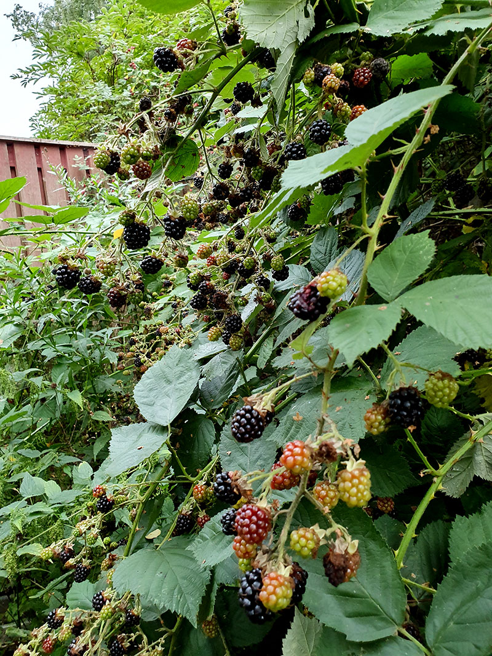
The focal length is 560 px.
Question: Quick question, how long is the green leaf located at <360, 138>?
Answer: 9.0 centimeters

